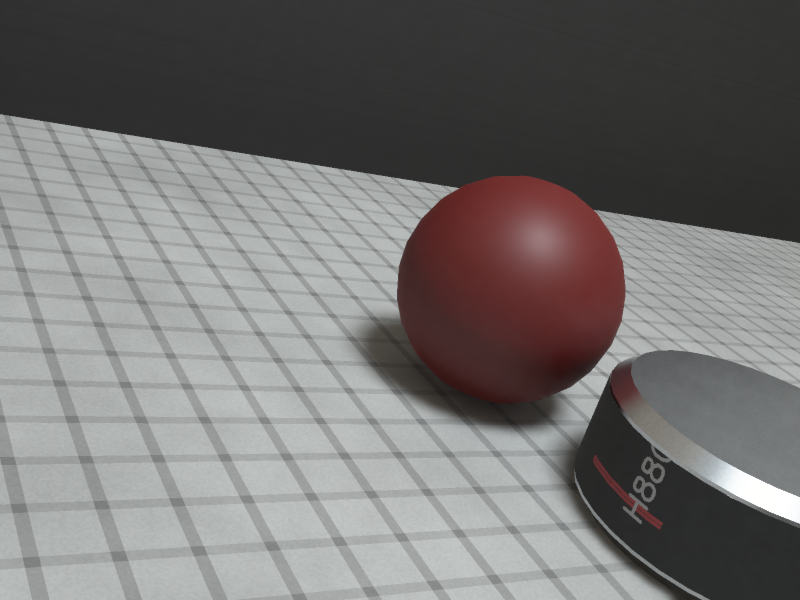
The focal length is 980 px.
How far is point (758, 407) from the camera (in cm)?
25.8
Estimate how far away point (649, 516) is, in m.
0.23
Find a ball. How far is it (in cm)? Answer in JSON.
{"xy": [511, 289], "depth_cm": 25.7}
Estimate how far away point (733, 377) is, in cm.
27.4
